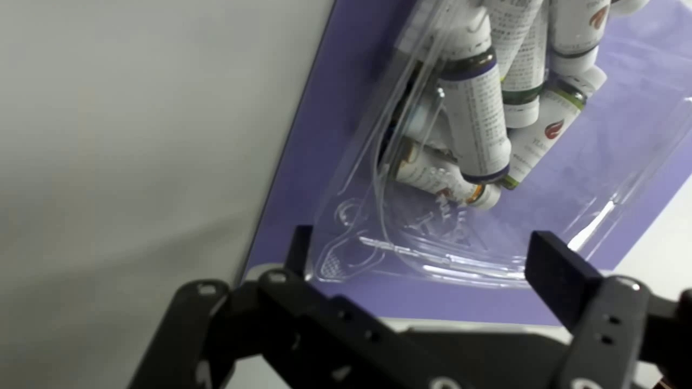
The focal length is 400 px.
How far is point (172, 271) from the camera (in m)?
0.22
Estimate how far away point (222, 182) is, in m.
0.20
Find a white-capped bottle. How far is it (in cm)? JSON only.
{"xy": [469, 76], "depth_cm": 15.8}
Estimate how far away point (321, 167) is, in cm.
21.5
